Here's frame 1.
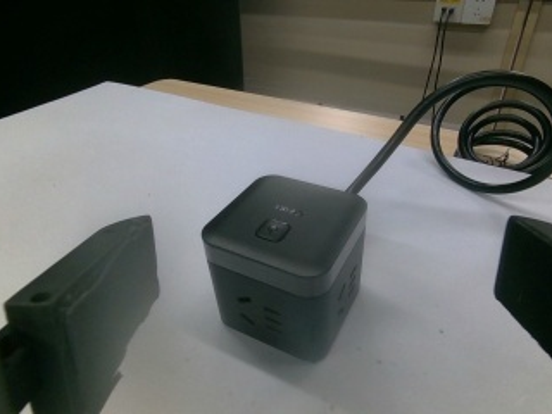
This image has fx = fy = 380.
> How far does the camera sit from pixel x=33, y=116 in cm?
About 45.0 cm
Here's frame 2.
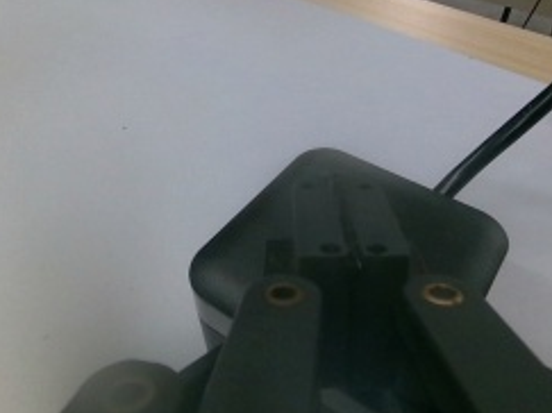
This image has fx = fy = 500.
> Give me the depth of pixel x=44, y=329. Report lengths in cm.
About 16.6 cm
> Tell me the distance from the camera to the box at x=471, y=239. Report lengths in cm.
About 11.5 cm
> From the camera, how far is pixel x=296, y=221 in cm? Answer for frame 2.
About 9.1 cm
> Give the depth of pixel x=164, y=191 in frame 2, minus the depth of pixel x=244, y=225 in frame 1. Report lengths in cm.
4.8 cm
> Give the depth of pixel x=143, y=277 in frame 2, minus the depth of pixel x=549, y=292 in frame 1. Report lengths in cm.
10.5 cm
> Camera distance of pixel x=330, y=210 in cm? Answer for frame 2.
About 9.3 cm
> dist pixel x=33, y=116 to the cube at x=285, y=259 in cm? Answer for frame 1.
About 44.0 cm
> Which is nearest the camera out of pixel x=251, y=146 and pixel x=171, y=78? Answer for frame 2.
Pixel x=251, y=146
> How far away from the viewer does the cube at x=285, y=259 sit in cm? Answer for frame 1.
About 14.4 cm
